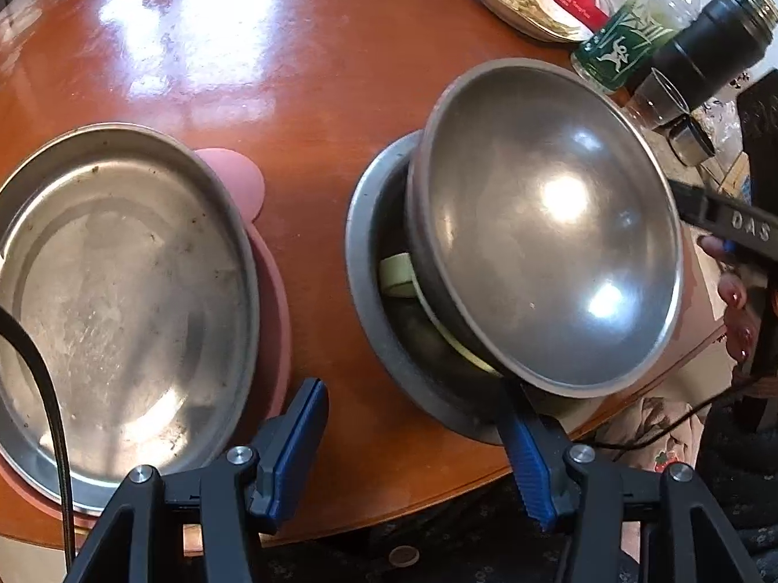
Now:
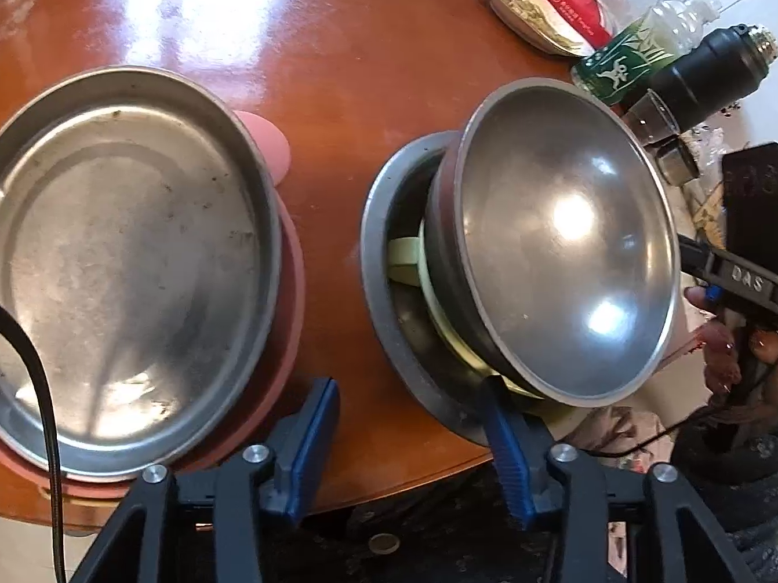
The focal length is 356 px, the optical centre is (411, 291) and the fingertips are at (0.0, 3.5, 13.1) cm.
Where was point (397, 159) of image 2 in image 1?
[372, 171]
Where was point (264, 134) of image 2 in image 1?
[233, 170]
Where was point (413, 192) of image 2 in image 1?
[395, 203]
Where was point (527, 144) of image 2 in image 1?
[507, 131]
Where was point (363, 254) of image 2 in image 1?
[350, 275]
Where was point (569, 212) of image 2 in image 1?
[559, 196]
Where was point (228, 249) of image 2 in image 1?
[213, 288]
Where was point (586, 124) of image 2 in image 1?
[566, 100]
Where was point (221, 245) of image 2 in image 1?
[207, 285]
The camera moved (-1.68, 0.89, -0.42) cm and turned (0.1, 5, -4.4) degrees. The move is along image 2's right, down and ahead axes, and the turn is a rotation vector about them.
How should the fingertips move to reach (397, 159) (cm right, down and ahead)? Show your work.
Match in image 1: (372, 171)
Lens distortion: small
Without the rotation = (372, 171) rotated by (-0.1, -5, 4.4) degrees = (350, 166)
Disparity in x = 350 - 397 = -47 px
Pixels from centre = 350 - 411 = -61 px
Depth = (focal length * move right - pixels from centre * move ahead) / disparity = (356 * (-1.68) - (-61) * (-0.42)) / (-47) = (-598.08 - 25.62) / (-47) = -623.7 / (-47) = 13.3 cm
Right of the camera: about -0.6 cm
Down from the camera: about -5.2 cm
Offset = (right, down, depth) - fingertips = (-0.6, -5.2, 13.3) - (0.0, 3.5, 13.1) = (-0.6, -8.7, 0.2) cm
Is that point where the fingertips would close? no
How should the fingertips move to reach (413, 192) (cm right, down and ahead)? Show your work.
Match in image 1: (395, 203)
Lens distortion: small
Without the rotation = (395, 203) rotated by (-0.1, -5, 4.4) degrees = (371, 201)
Disparity in x = 371 - 413 = -42 px
Pixels from centre = 371 - 411 = -40 px
Depth = (focal length * move right - pixels from centre * move ahead) / disparity = (356 * (-1.68) - (-40) * (-0.42)) / (-42) = (-598.08 - 16.8) / (-42) = -614.88 / (-42) = 14.6 cm
Right of the camera = (x - centre x) * depth / focal length = (413 - 411) * 14.6 / 356 = 0.1 cm
Down from the camera = (y - centre y) * depth / focal length = (192 - 291) * 14.6 / 356 = -4.1 cm
Offset = (right, down, depth) - fingertips = (0.1, -4.1, 14.6) - (0.0, 3.5, 13.1) = (0.1, -7.6, 1.5) cm
Is that point where the fingertips would close? no
